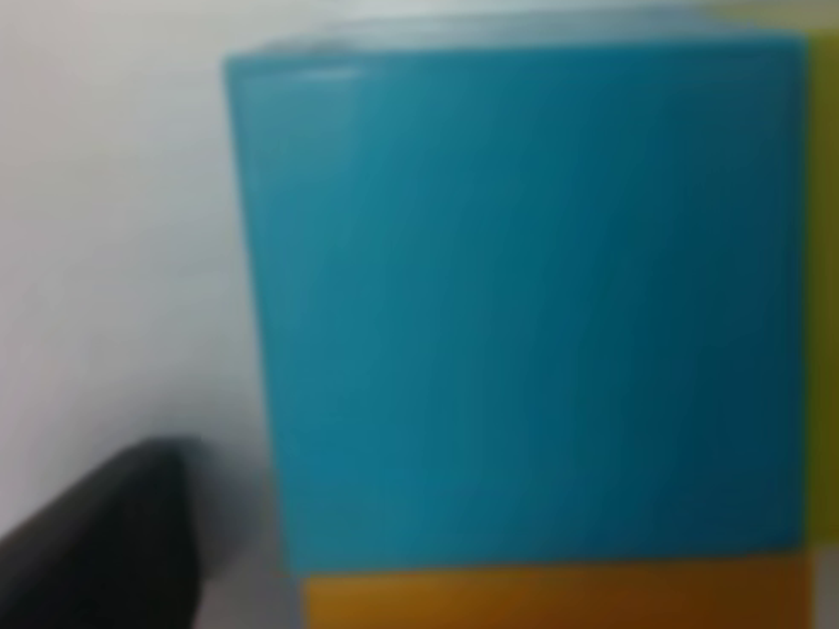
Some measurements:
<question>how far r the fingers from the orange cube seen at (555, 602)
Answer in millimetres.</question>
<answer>41</answer>
